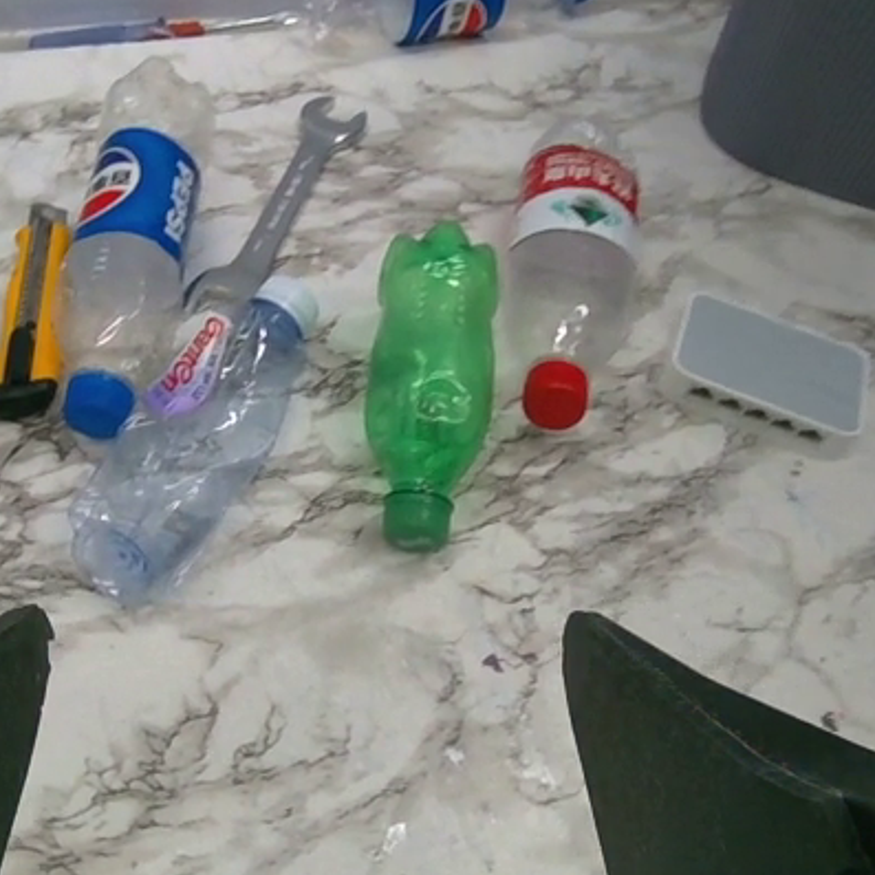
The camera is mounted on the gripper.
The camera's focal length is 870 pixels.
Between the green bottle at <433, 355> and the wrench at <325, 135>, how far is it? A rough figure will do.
24cm
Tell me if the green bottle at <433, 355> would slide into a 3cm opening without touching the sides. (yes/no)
No
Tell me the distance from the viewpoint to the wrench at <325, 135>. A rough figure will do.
55cm
